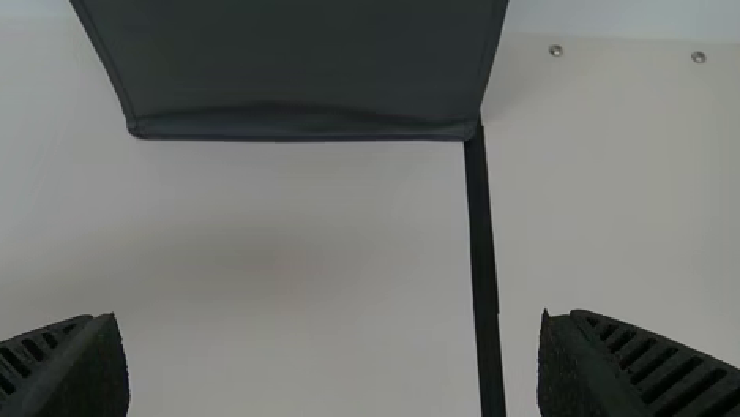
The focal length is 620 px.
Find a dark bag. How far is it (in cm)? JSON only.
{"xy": [272, 26], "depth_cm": 41.4}
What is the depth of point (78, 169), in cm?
50.7
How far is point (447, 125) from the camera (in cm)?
52.5
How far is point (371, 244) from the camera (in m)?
0.490
